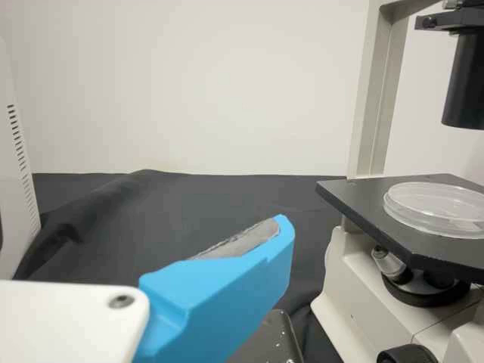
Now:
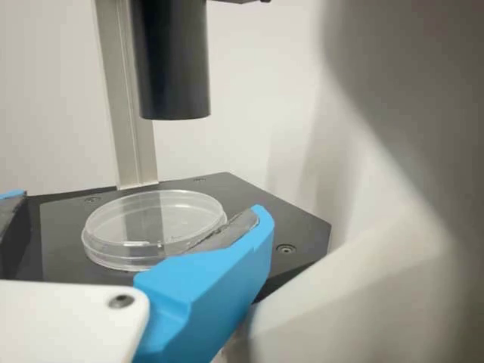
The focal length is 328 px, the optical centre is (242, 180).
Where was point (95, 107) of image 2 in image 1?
[285, 124]
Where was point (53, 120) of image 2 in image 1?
[252, 132]
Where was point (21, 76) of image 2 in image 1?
[239, 95]
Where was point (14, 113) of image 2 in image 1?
[227, 123]
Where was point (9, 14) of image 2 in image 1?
[241, 48]
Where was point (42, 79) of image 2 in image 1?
[253, 99]
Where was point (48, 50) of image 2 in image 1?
[262, 76]
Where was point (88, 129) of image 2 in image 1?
[276, 142]
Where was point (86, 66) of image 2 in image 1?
[287, 91]
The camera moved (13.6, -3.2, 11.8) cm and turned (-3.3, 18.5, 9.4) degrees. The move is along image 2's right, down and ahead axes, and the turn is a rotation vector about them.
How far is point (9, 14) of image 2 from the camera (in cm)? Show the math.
Same point in image 1: (241, 48)
Lens distortion: small
Without the rotation = (241, 48) rotated by (3.3, -18.5, -9.4) degrees = (104, 27)
Disparity in x = 104 - 9 = 95 px
Pixels from centre = 104 - 242 = -138 px
Depth = (focal length × move right - pixels from centre × move ahead) / disparity = (328 × 13.6 - (-138) × 11.8) / 95 = (4460.8 - (-1628.4)) / 95 = 6089.2 / 95 = 64.1 cm
